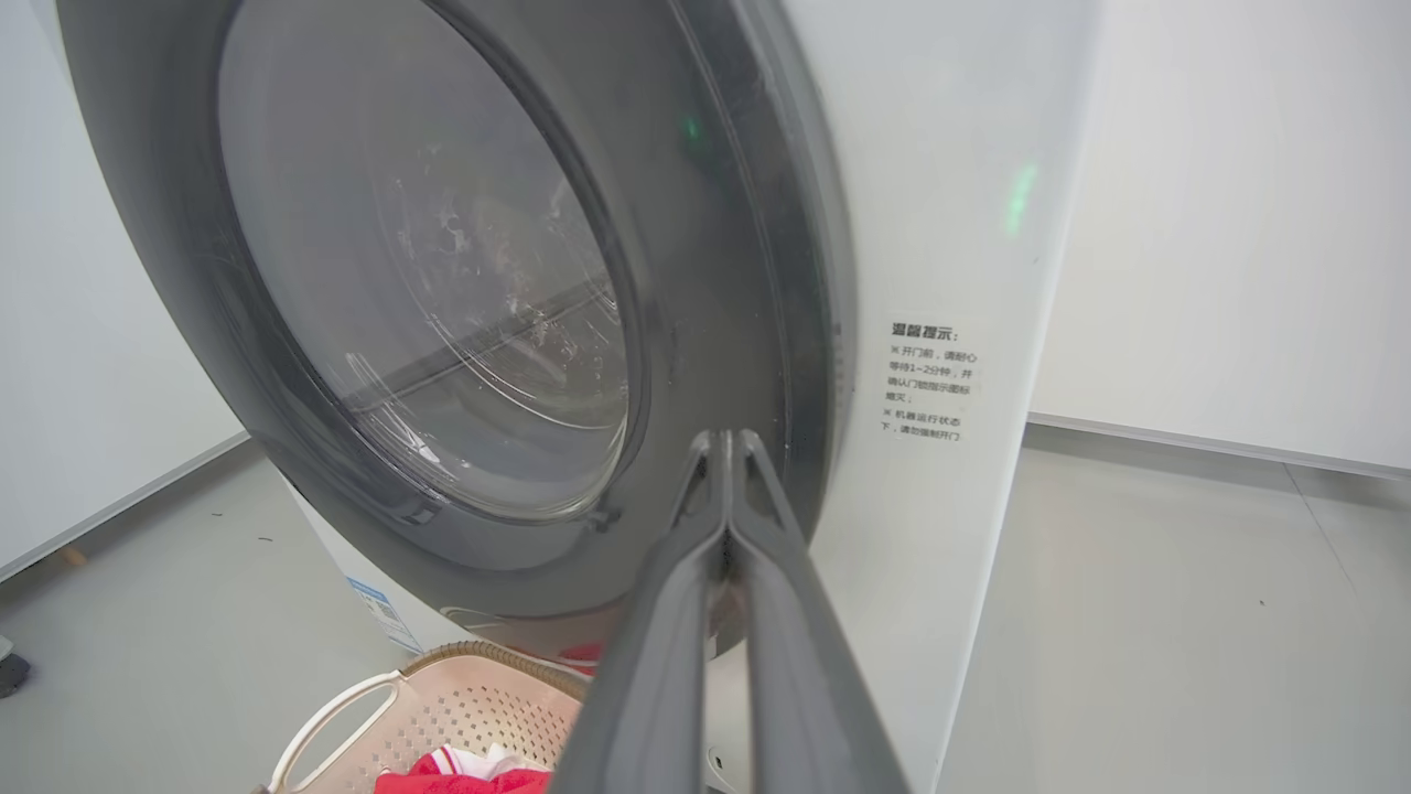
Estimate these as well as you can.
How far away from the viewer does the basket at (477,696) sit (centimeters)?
About 48.8 centimeters.
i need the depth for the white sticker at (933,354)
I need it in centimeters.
About 19.5 centimeters.
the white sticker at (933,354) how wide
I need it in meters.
About 0.034 meters.
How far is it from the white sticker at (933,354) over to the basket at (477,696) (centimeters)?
About 49.2 centimeters.
